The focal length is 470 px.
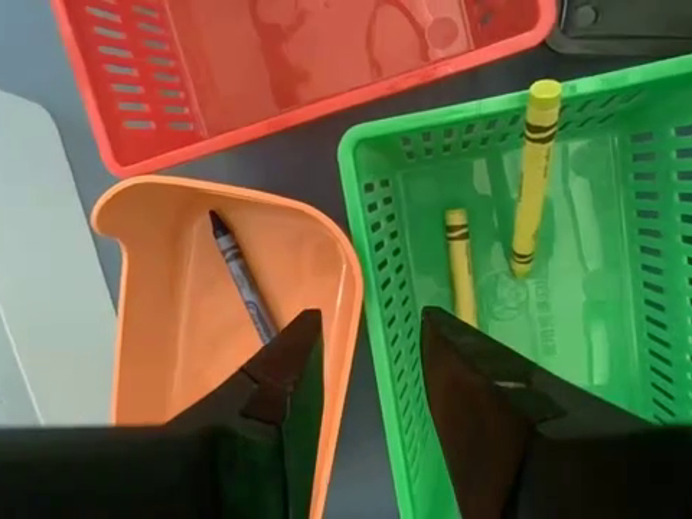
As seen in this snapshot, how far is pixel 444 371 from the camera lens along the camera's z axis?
0.089 m

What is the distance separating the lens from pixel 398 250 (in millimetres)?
195

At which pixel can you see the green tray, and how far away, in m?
(673, 188), 0.158 m

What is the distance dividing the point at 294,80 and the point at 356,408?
0.498 feet

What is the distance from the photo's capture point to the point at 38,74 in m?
0.221

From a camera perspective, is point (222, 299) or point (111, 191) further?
point (222, 299)

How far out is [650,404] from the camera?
0.192 m

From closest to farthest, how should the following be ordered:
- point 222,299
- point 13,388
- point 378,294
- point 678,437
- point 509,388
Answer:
1. point 678,437
2. point 509,388
3. point 378,294
4. point 222,299
5. point 13,388

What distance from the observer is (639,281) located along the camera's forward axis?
18.7cm

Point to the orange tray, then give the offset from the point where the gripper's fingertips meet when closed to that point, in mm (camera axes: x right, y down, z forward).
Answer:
(154, 302), offset (-92, 1, 99)

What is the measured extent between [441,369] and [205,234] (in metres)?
0.156

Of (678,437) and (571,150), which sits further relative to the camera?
(571,150)

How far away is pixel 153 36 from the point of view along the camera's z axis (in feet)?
0.633

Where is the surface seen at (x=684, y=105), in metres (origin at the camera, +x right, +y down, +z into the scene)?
(0.103, -0.047, 0.147)

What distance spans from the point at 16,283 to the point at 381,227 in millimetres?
143

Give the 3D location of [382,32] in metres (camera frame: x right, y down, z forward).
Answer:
(0.015, -0.092, 0.189)

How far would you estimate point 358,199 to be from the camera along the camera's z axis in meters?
0.149

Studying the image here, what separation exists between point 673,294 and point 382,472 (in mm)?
145

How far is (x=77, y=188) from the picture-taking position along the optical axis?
0.749ft
